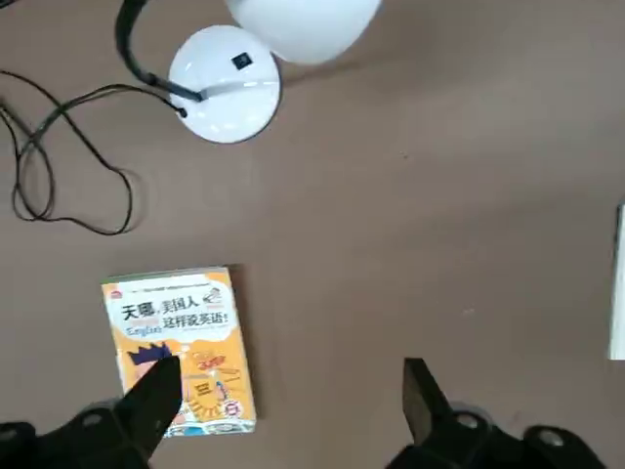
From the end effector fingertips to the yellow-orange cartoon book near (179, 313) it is 0.39 meters.
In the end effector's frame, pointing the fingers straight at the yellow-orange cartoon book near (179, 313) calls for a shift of 0.18 meters left and 0.09 meters down.
